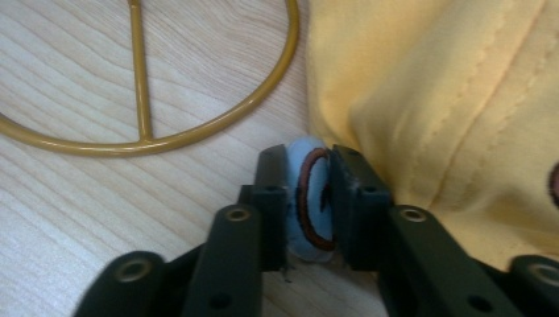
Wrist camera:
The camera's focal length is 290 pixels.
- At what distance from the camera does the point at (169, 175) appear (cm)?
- ~11.1 cm.
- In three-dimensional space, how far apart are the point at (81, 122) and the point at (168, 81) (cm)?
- ~3.8 cm.
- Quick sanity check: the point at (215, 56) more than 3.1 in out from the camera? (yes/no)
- Yes.
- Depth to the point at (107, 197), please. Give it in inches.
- ~4.1 in.
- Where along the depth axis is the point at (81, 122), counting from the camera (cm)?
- ~11.5 cm.
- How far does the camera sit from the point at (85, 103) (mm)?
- ~118 mm.
